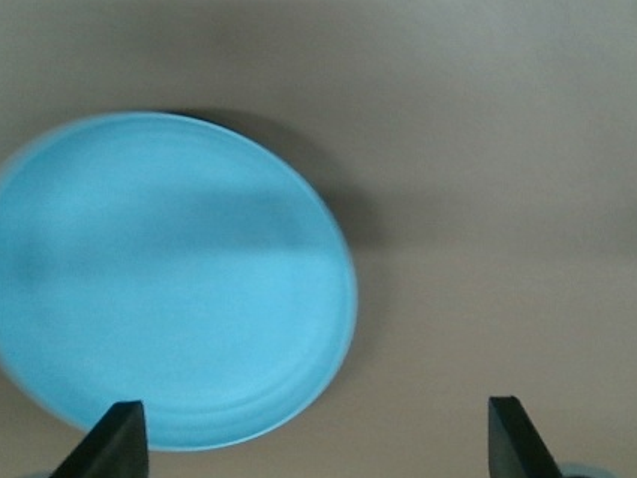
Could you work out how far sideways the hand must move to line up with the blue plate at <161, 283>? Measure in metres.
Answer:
Should be 0.099 metres to the left.
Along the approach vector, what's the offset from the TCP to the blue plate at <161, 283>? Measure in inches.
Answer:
6.5 inches.
